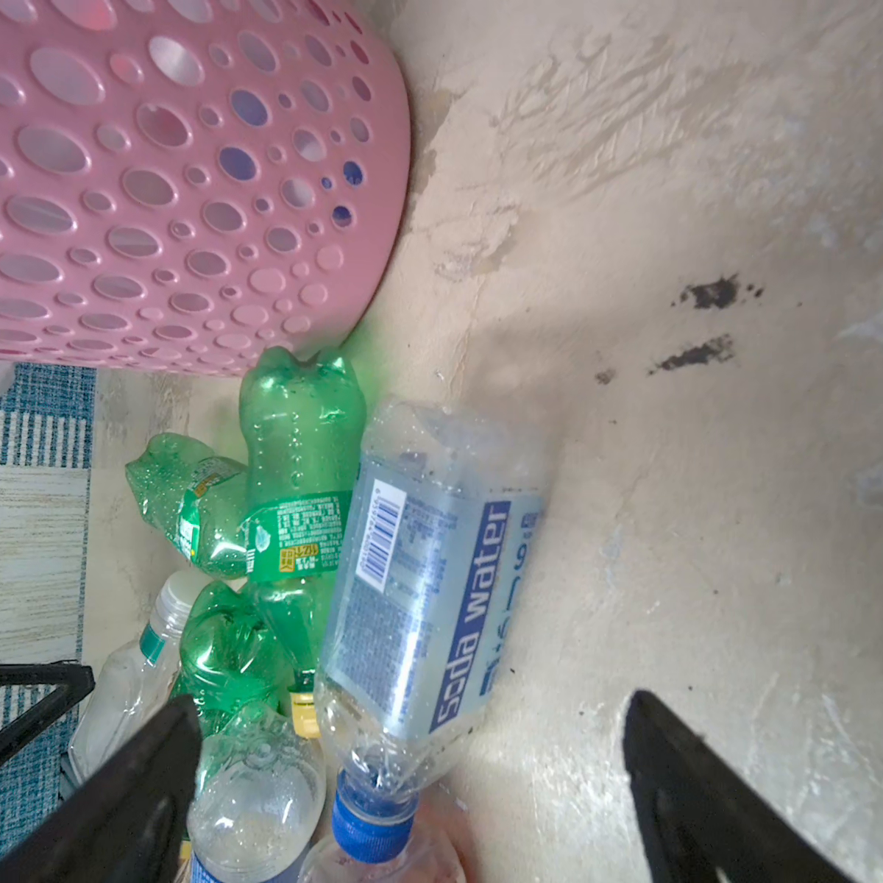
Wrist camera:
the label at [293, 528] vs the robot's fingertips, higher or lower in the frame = higher
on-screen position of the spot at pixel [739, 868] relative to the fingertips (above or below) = below
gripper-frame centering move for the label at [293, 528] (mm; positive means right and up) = [-47, -40]
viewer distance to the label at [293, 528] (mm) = 210
